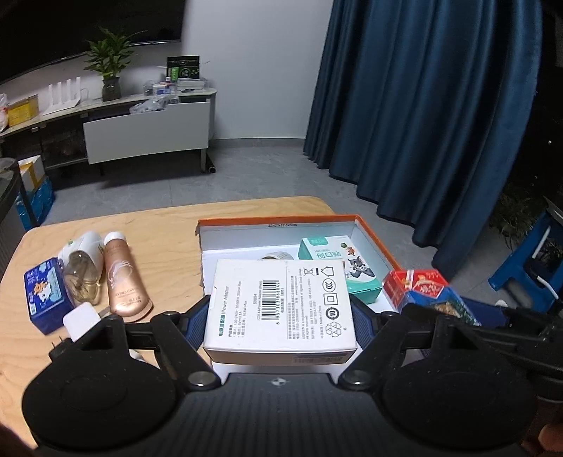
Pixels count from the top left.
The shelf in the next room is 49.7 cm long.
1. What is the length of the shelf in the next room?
49.7 cm
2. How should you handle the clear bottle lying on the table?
Grip it gently around its body and lift it slowly so it doesn't roll or slip.
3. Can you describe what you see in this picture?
A black gripper holds a white box with a printed label over an open orange-rimmed box on a wooden table, with other small items around it and a blue curtain and a desk in the background.
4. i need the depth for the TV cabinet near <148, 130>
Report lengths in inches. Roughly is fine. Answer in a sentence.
That's 39 in.
